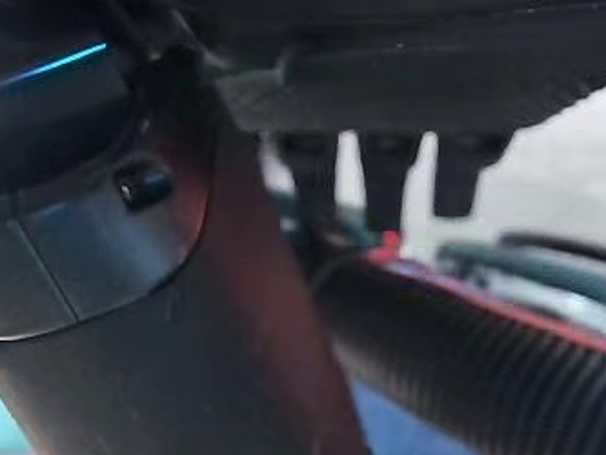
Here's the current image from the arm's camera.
**Which is farther out, the spot at <539, 374> or the spot at <228, 401>?**
the spot at <539, 374>

**Farther one, the spot at <57, 375> or the spot at <583, 435>?**
the spot at <583, 435>

**need distance the spot at <583, 435> to the spot at <501, 328>
Use mm.**
28 mm

**The spot at <424, 82> and the spot at <501, 328>: which of them is farther from the lens?**
the spot at <501, 328>

**Camera-to-spot at <255, 390> range in mm?**
65 mm

